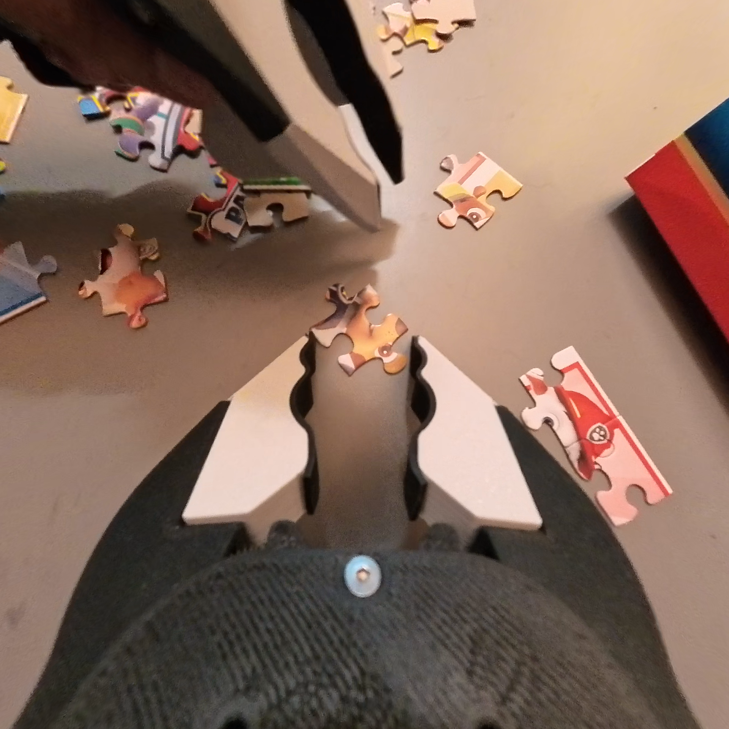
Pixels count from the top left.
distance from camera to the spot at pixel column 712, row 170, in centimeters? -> 13
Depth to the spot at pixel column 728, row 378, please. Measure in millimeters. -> 154
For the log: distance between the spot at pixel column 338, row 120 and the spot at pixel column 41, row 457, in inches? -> 8
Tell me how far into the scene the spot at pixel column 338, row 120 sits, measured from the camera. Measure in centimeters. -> 11
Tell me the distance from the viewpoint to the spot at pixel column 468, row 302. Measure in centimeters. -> 16
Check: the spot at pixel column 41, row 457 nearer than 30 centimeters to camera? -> Yep
